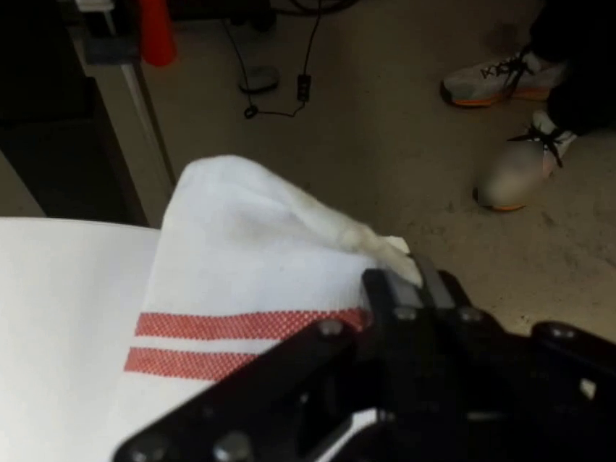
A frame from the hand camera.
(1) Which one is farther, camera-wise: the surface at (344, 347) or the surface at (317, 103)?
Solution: the surface at (317, 103)
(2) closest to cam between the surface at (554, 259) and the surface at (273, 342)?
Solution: the surface at (273, 342)
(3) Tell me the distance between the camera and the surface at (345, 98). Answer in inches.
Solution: about 52.0 inches
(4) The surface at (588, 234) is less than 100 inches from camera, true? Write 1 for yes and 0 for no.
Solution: 1
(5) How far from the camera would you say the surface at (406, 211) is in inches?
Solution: about 45.9 inches
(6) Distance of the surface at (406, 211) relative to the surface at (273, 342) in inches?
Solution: about 40.0 inches
